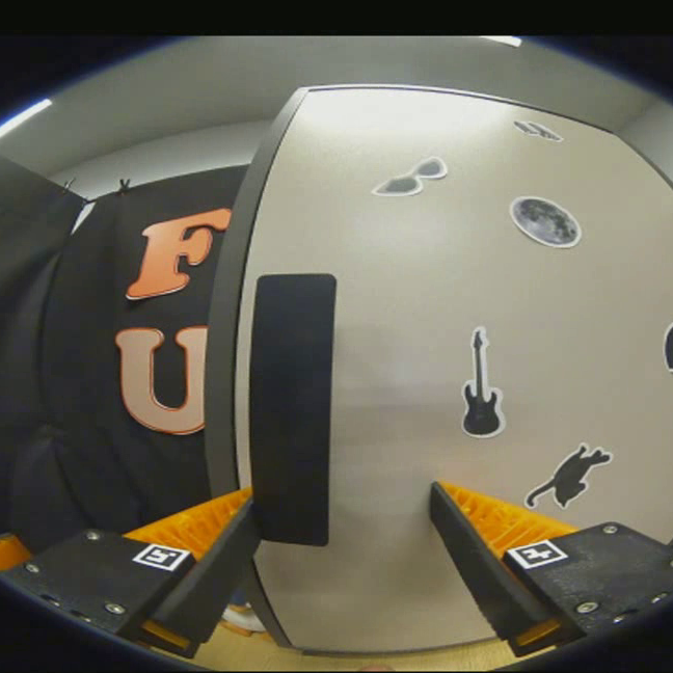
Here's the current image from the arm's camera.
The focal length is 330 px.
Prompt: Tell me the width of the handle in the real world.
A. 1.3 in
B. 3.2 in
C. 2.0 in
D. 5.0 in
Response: A

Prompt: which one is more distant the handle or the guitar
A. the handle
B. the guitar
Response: B

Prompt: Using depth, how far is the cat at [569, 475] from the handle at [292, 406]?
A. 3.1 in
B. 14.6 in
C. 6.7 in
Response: C

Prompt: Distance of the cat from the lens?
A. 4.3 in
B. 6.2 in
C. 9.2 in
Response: B

